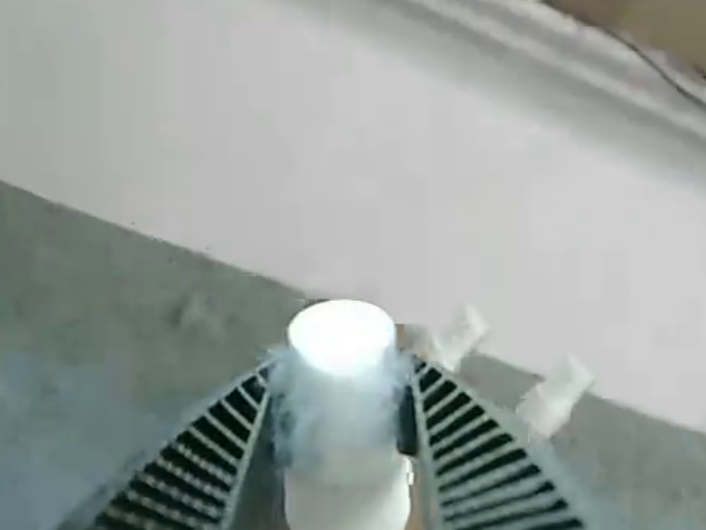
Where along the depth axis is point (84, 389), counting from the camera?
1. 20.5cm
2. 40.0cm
2.
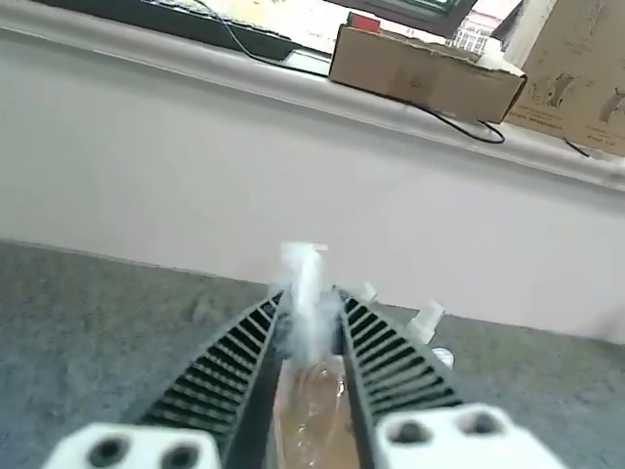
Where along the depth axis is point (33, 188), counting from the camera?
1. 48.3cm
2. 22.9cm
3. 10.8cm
1.
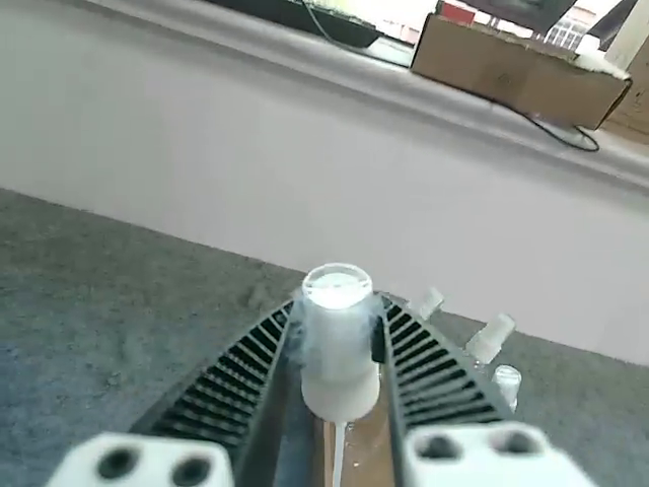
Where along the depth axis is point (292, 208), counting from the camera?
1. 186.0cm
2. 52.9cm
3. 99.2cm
2.
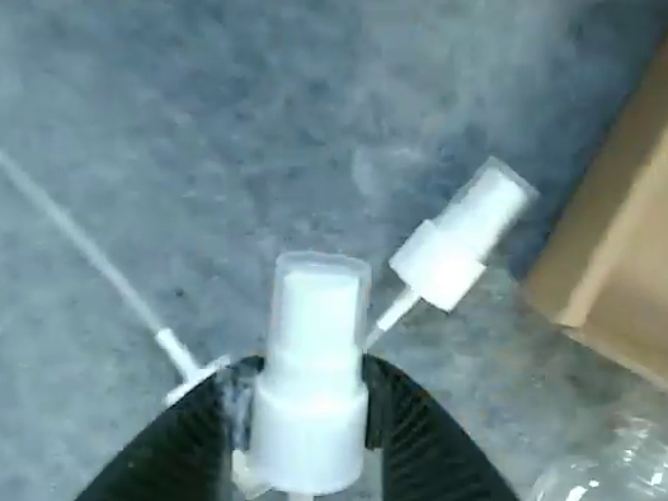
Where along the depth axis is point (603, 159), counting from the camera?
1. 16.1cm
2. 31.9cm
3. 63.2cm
1.
